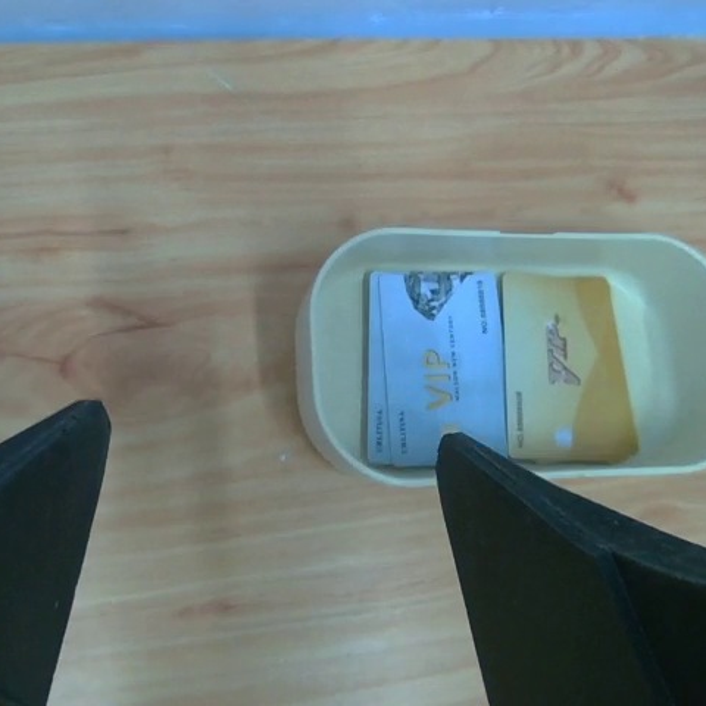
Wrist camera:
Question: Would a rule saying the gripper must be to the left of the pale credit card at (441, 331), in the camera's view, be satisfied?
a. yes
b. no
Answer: a. yes

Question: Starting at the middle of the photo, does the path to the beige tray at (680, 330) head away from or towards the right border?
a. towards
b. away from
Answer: a. towards

